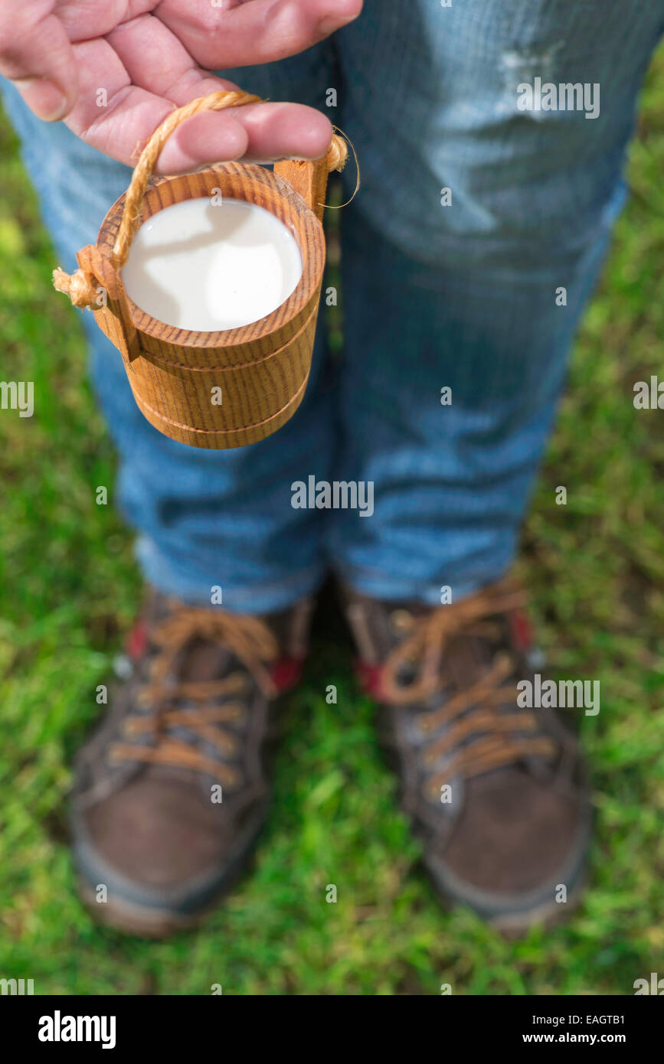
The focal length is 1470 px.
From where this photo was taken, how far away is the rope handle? 45.6 centimetres
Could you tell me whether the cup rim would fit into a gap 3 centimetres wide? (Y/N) N
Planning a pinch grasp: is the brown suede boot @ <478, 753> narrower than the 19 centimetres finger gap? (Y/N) Y
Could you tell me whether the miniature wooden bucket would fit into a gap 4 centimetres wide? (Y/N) N
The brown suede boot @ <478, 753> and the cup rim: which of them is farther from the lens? The brown suede boot
